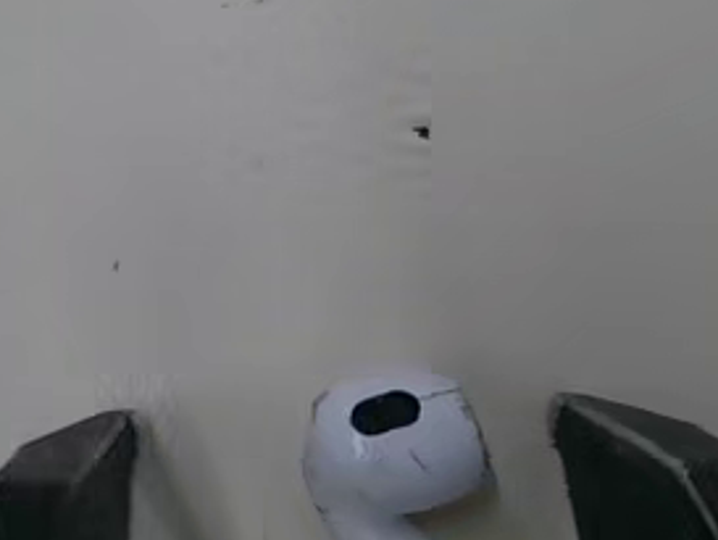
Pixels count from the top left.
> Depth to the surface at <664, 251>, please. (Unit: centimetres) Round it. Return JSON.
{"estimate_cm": 11}
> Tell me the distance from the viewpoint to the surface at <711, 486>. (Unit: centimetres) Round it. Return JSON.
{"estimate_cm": 8}
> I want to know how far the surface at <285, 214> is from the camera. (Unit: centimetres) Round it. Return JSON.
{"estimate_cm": 11}
